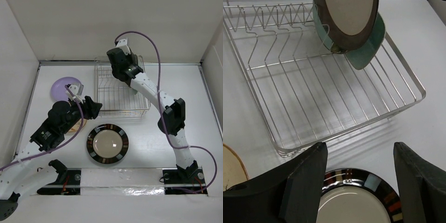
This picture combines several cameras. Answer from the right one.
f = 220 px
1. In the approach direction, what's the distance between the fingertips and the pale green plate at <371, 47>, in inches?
12.5 inches
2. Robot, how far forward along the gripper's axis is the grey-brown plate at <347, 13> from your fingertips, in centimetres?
29.6 centimetres
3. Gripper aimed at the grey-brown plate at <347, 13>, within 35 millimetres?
No
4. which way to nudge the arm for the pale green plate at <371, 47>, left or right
Right
